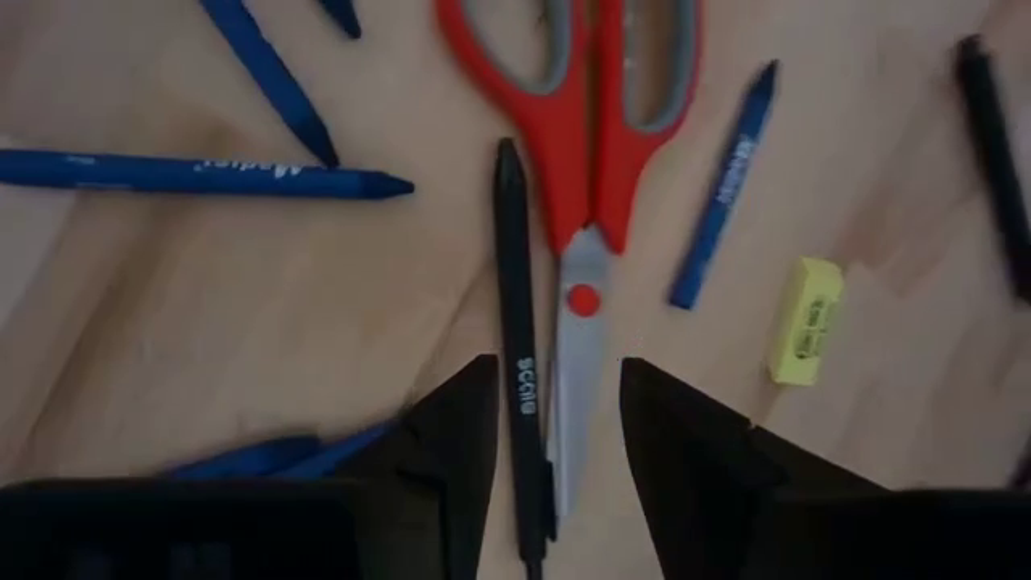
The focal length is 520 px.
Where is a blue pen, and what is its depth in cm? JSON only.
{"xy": [724, 182], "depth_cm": 17.7}
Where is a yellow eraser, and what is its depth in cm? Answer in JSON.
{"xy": [806, 319], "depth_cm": 20.5}
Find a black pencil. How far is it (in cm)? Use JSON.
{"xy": [516, 348], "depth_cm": 16.0}
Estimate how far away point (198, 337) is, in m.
0.133
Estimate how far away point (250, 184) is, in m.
0.125
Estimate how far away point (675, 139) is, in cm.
17.1
